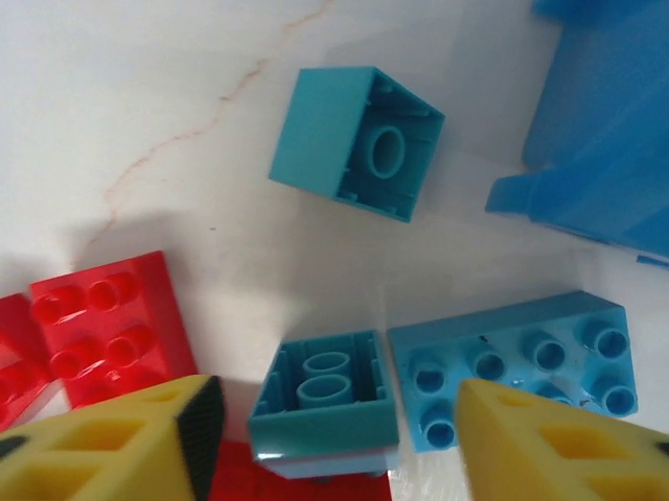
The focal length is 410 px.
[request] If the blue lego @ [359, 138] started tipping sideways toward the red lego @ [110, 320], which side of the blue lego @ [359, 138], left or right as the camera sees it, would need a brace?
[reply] left
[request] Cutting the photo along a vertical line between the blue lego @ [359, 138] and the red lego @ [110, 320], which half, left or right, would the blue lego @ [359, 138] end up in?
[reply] right
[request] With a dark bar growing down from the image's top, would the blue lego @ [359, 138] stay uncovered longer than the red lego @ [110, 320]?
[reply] no
